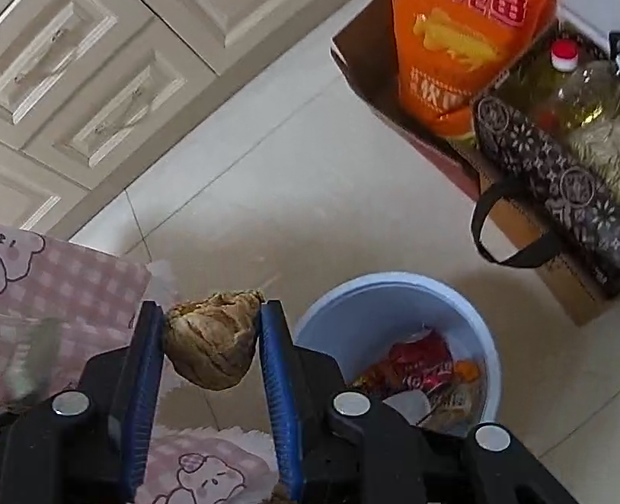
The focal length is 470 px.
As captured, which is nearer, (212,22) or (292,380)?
(292,380)

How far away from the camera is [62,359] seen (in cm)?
30.2

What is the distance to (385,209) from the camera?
2.700ft

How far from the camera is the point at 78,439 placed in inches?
2.82

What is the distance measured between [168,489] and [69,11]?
757mm

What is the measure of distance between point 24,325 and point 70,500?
0.889 ft

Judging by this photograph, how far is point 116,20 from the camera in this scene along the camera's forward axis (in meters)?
0.721

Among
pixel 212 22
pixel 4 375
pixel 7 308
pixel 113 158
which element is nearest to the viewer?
pixel 4 375

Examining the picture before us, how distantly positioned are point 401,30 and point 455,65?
0.323 feet

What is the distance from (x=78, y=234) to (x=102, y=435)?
1172 millimetres

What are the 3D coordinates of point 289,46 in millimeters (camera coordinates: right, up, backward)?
(-33, 457, -988)

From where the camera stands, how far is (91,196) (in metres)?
1.024

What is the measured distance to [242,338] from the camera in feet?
0.382

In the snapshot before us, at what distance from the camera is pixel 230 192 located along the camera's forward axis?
0.961 metres

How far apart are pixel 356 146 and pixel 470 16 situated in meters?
0.383

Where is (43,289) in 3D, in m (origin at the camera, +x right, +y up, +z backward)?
(-0.230, -0.038, -0.364)

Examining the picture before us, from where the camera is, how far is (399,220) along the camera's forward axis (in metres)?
0.808

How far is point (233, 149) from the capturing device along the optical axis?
98.8cm

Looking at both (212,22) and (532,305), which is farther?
(212,22)

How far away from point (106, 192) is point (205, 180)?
265 millimetres

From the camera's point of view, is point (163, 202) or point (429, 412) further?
point (163, 202)

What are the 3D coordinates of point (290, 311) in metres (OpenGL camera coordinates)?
(-0.033, -0.106, -0.838)

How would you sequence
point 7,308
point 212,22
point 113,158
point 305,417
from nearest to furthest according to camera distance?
point 305,417
point 7,308
point 212,22
point 113,158
